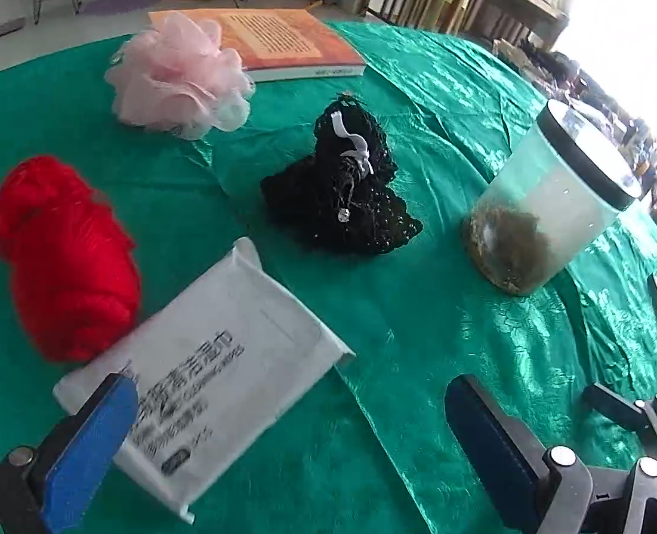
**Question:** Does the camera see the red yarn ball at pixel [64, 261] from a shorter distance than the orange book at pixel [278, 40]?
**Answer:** yep

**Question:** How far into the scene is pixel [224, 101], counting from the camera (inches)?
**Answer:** About 8.8 inches from the camera.

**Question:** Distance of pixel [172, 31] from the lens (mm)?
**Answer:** 189 millimetres, roughly.

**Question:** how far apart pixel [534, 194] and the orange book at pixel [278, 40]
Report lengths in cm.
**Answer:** It comes to 28.6 centimetres.

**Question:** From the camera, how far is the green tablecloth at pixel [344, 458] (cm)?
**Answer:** That's 15.6 centimetres.

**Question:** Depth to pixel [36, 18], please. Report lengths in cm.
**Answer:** Roughly 127.4 centimetres.

